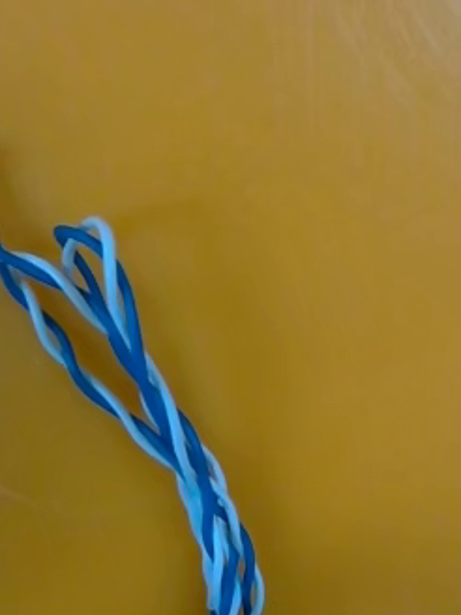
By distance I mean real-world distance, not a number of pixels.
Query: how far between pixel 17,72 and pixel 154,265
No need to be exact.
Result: about 25 mm
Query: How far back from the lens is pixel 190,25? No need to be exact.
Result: about 81 mm
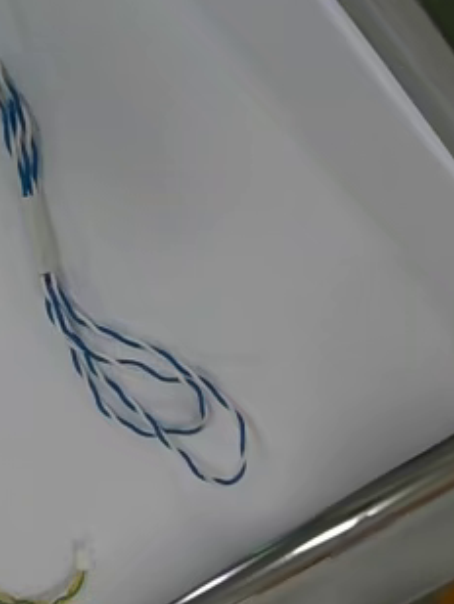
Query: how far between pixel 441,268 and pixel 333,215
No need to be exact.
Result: about 29 mm
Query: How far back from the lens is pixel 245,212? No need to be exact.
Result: about 186 mm
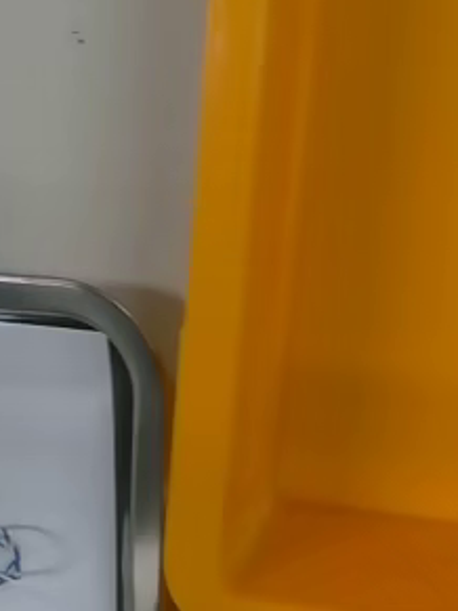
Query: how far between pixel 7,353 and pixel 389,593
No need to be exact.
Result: about 162 mm
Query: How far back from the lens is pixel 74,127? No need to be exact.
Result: about 295 mm
